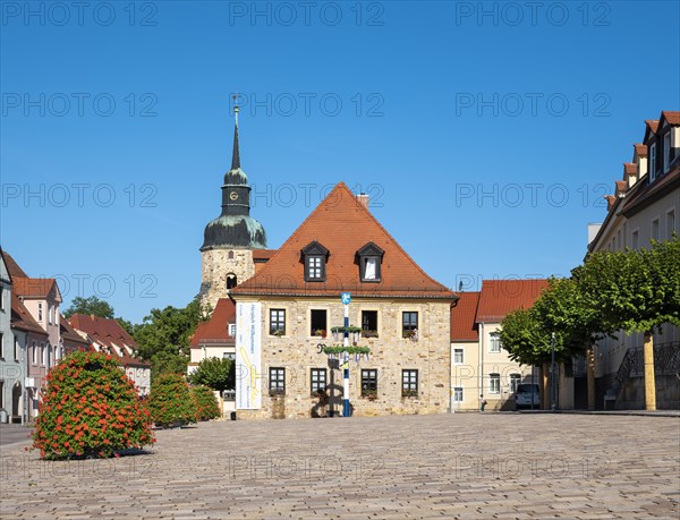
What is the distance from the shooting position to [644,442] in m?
18.5

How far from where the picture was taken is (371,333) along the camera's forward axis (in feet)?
184

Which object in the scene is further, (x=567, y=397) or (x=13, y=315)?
(x=13, y=315)

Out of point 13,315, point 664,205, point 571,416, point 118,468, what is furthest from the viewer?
point 13,315

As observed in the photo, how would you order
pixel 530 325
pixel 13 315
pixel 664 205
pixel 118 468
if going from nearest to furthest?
1. pixel 118 468
2. pixel 664 205
3. pixel 530 325
4. pixel 13 315

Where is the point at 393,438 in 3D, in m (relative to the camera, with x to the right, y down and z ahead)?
(1.12, 3.72, 22.95)

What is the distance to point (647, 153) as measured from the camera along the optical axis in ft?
154

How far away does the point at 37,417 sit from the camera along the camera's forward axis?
19359mm

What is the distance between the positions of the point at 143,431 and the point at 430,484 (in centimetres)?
845

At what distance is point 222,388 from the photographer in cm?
6625

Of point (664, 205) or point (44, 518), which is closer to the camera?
point (44, 518)

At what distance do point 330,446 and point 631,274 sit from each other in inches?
700

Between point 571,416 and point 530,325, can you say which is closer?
point 571,416

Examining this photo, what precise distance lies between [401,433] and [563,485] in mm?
13979

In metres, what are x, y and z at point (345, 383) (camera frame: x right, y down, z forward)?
(0.24, 5.87, 52.59)

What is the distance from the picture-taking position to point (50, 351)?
7769 centimetres

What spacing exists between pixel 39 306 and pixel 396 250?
29.7 metres

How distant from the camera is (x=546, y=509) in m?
9.96

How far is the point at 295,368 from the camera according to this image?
55.5 meters

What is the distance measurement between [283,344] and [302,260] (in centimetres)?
466

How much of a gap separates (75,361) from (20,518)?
31.7ft

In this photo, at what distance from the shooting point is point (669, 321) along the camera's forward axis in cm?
3522

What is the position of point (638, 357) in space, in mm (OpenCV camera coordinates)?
(11620, 3792, 43031)
